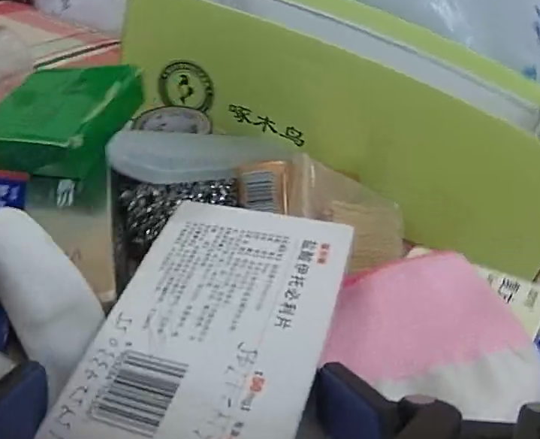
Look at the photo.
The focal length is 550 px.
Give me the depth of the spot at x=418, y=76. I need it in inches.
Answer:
Roughly 16.3 in.
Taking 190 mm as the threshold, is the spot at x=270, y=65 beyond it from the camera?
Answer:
Yes.
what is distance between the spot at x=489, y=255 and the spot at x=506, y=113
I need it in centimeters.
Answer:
Roughly 15.7 cm.
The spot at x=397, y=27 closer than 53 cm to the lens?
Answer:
Yes.
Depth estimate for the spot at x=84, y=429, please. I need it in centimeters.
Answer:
Roughly 12.0 cm.
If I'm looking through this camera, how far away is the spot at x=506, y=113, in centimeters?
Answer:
Roughly 40.6 cm.
